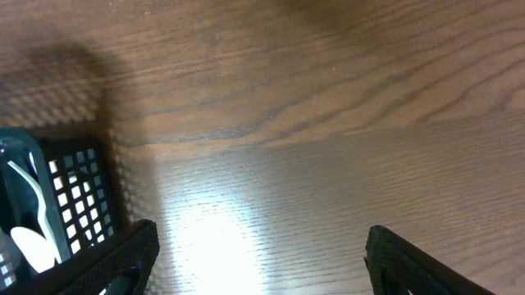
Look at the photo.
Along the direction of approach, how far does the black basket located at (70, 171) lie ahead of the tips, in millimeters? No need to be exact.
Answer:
99 mm
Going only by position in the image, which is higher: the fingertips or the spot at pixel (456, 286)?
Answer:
The fingertips
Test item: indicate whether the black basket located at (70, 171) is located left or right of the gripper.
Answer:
Left
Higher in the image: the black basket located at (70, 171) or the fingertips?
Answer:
The black basket located at (70, 171)
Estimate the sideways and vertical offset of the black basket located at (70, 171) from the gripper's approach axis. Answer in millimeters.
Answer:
143 mm left / 28 mm down
